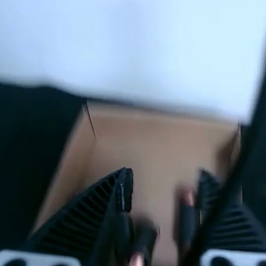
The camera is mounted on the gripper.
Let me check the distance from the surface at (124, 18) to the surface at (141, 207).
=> Around 17.0 centimetres.
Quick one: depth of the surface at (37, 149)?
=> 28.9 centimetres.
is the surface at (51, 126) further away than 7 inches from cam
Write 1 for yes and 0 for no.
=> 1
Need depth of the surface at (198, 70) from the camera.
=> It's roughly 26.6 centimetres from the lens.
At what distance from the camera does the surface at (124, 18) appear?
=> 24.3 centimetres or so.
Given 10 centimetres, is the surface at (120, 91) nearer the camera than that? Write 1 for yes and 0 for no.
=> 0
